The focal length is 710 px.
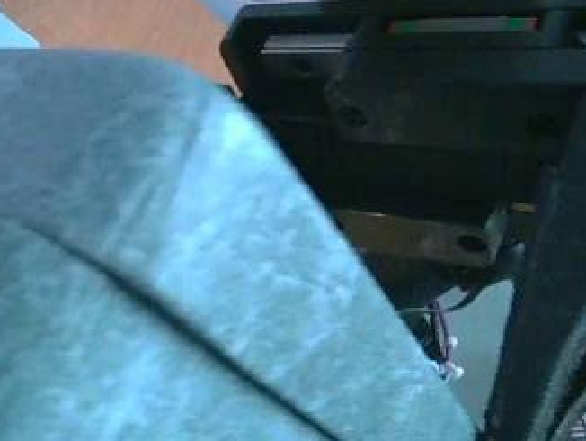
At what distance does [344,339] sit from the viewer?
7.2cm

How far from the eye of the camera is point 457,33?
148 millimetres

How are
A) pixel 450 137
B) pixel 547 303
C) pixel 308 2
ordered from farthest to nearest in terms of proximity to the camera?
pixel 308 2
pixel 450 137
pixel 547 303

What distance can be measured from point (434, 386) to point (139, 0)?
0.569m

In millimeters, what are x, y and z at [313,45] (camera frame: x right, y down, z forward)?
(4, -40, 169)

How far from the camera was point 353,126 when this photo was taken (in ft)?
0.529

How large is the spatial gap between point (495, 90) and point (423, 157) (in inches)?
1.57

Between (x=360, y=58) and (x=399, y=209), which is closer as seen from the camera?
(x=360, y=58)

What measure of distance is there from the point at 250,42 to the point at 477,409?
51.2 cm

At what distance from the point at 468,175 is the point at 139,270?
13.8cm

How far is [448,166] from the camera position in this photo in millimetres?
175

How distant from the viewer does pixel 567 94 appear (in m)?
0.132

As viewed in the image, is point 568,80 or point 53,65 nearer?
point 53,65

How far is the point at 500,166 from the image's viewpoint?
0.553ft

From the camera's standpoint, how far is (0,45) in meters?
0.412

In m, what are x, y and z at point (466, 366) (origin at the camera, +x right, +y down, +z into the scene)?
(0.157, 0.133, 0.651)

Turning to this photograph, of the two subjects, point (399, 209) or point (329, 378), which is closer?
point (329, 378)

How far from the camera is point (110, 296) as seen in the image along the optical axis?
0.155 ft

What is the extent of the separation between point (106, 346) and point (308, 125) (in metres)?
0.145

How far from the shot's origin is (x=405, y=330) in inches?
3.34

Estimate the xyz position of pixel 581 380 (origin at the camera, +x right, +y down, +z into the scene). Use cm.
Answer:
(5.7, 3.2, 14.3)

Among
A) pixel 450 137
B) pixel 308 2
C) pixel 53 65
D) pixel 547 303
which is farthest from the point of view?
pixel 308 2
